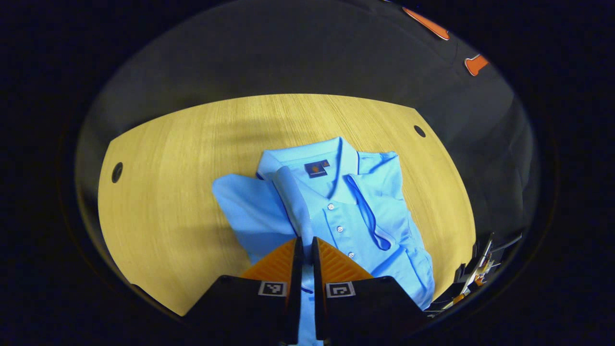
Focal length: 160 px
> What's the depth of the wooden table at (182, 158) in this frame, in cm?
19.9 centimeters
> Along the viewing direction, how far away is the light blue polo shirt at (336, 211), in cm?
20.5 centimeters
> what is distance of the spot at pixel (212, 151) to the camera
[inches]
8.5 inches
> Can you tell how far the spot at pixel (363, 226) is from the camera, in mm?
204 millimeters
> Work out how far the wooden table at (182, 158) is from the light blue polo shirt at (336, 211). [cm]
26.9 centimeters
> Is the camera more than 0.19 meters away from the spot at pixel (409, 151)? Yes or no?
yes
